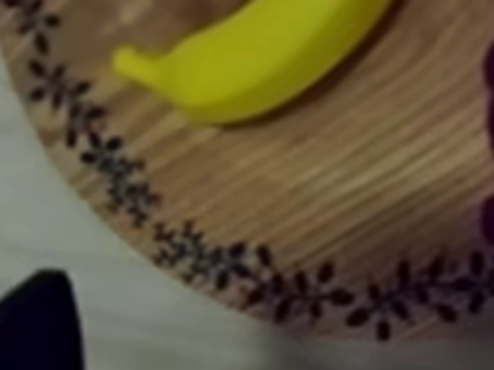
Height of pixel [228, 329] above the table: 0 mm.
